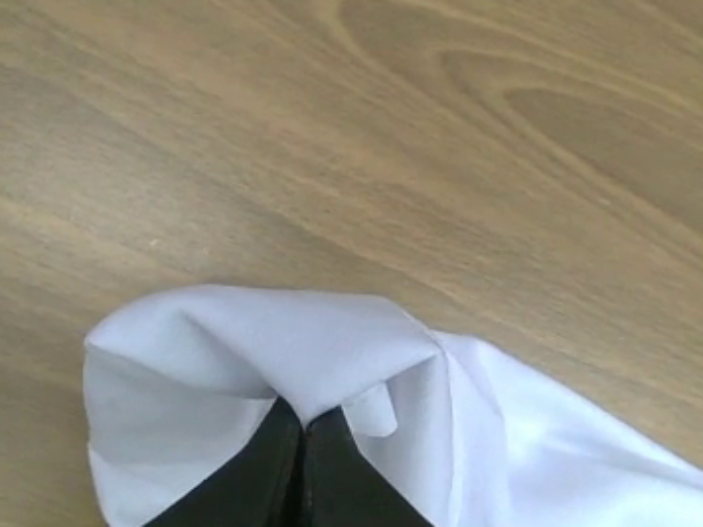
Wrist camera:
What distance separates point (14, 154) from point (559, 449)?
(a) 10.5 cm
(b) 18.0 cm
b
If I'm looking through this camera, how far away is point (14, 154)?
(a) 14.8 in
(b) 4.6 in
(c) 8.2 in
c
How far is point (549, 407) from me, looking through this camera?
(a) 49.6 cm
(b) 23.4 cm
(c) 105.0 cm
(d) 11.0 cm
b
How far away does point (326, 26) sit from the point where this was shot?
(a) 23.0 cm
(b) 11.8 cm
a
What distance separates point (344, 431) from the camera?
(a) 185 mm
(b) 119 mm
b
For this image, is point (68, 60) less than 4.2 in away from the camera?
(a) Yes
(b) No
b
